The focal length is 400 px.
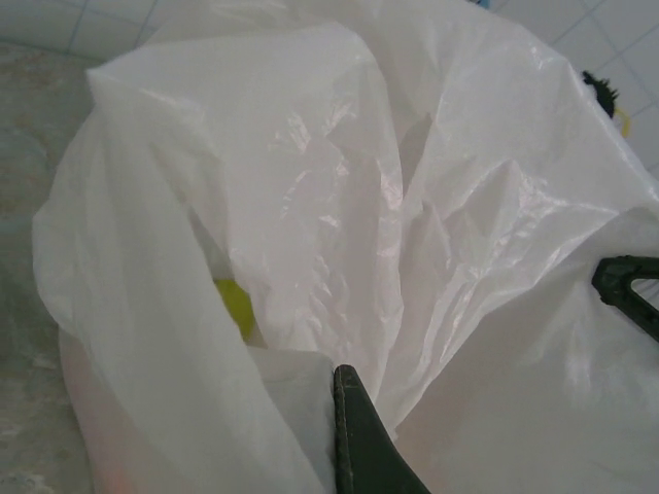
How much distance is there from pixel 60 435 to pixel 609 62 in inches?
27.47

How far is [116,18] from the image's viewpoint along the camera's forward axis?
0.41 m

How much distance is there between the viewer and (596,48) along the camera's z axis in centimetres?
52.5

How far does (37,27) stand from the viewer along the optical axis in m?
0.38

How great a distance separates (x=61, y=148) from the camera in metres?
0.34

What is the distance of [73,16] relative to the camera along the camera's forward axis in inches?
15.27

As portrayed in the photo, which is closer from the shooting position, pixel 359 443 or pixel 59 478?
pixel 359 443

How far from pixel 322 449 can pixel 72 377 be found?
10.18 inches

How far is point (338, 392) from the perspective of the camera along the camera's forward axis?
3.06 inches

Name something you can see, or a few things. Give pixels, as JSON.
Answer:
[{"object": "yellow-green fruit", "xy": [235, 305]}]

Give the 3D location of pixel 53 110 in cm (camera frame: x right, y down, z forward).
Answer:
(-24.4, -12.2, 35.3)

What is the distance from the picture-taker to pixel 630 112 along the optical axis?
1.684 feet

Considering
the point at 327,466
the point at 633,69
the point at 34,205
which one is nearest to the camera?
the point at 327,466

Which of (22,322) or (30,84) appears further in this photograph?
(30,84)

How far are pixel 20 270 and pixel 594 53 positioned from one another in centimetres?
67.7

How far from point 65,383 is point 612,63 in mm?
683

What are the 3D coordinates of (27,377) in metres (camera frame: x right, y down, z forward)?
(-0.190, 0.081, 0.252)

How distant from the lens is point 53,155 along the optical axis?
1.091 ft
